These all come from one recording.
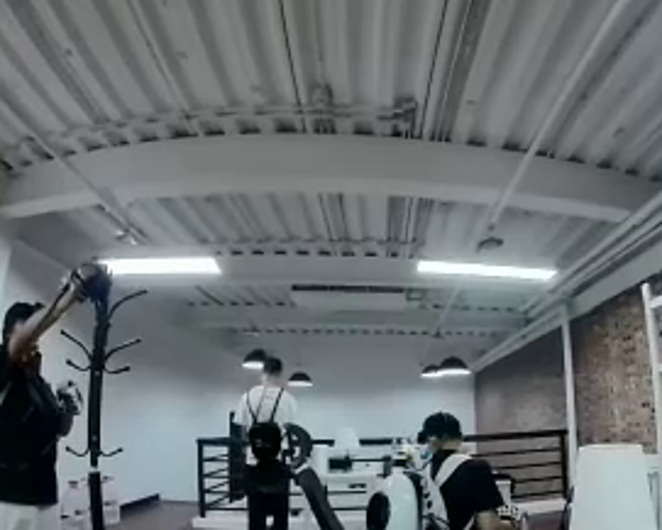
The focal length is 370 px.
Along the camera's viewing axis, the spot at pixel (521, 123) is 2.0 metres out.
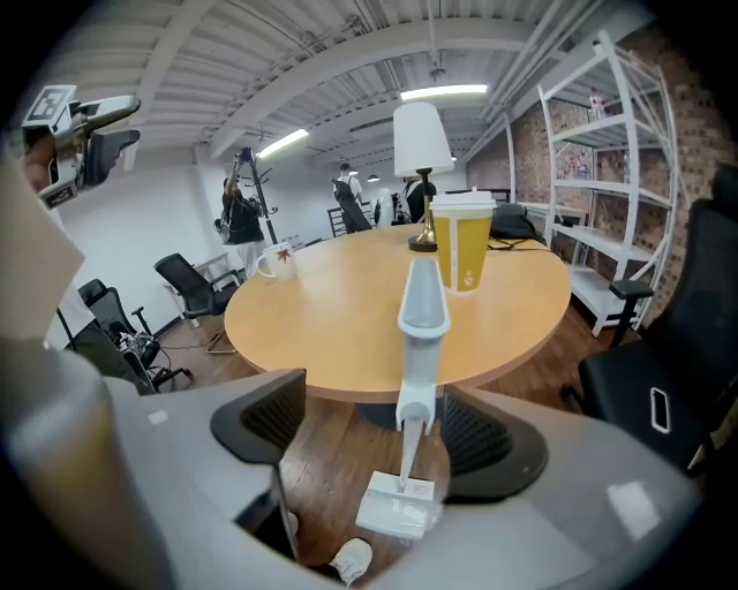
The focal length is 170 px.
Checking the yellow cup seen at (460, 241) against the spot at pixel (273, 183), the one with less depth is the yellow cup seen at (460, 241).
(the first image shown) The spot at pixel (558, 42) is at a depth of 1.5 metres.
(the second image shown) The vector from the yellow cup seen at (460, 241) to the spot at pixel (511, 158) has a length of 3.9 metres.
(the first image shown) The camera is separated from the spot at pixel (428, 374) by 4.6 metres.
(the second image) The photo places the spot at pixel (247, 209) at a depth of 1.5 metres.
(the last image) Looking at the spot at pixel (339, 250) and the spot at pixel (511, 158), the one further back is the spot at pixel (511, 158).
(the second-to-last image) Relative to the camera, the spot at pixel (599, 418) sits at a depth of 2.7 metres.
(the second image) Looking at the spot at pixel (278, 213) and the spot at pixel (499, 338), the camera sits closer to the spot at pixel (499, 338).
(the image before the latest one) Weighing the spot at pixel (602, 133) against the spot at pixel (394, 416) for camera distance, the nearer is the spot at pixel (602, 133).
